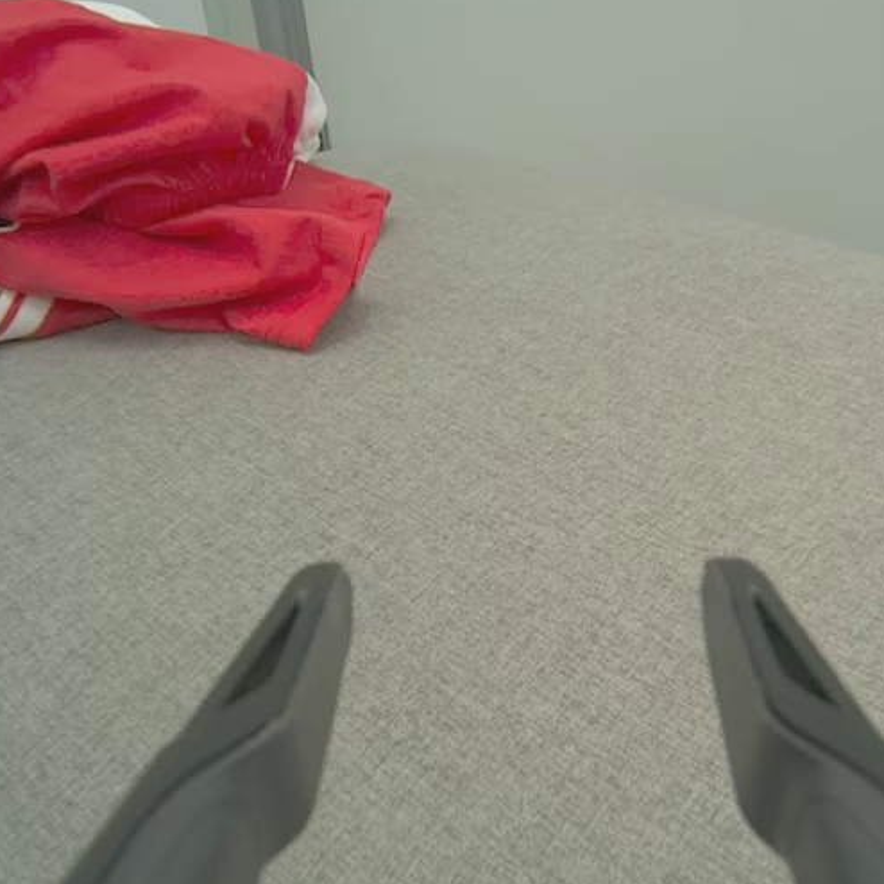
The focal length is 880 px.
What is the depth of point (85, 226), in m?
0.34
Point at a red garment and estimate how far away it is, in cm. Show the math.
Location: (36, 113)
Edge pixels: (51, 331), (59, 0)
Size in the image = sqrt((59 - 51)**2 + (331 - 0)**2) = 331 px
Actual size ~ 12.7 cm
Depth = focal length * actual size / size in the image = 880 * 12.7 / 331 = 33.8 cm
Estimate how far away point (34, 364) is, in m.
0.35
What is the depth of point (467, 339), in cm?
33.9
